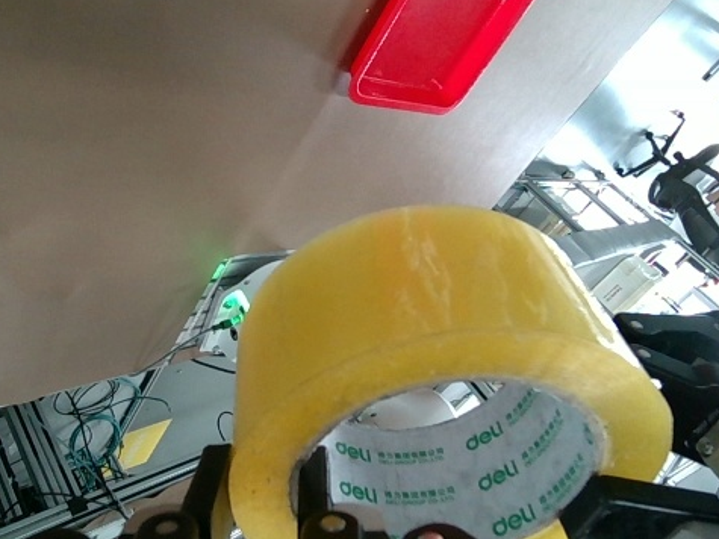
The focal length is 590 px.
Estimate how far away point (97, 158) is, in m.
0.61
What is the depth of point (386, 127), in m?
0.90
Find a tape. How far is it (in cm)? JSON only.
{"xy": [407, 299], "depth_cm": 11.8}
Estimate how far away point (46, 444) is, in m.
1.44
